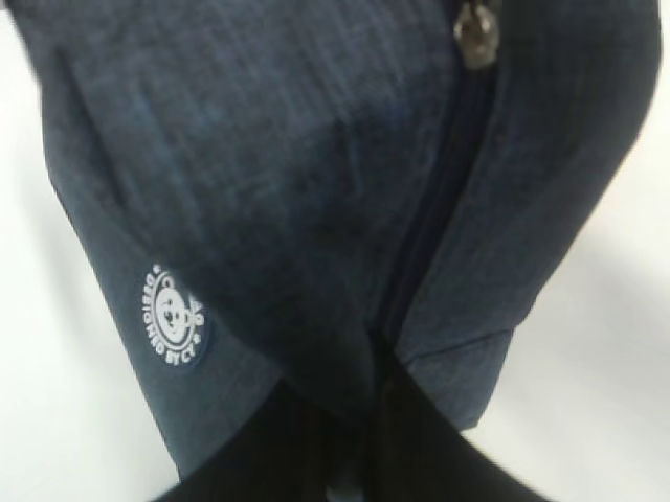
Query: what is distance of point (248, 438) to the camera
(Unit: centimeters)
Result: 7.6
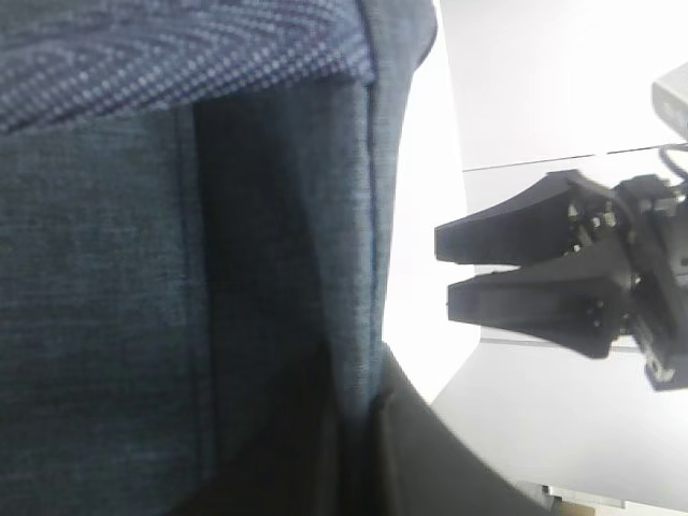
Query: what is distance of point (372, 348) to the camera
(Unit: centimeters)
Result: 9.6
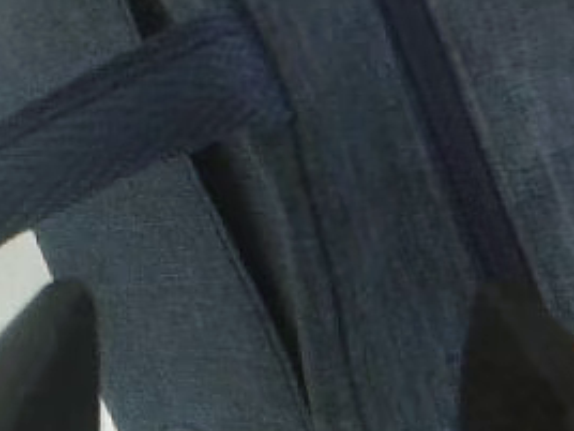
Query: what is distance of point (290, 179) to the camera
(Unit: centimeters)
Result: 17.0
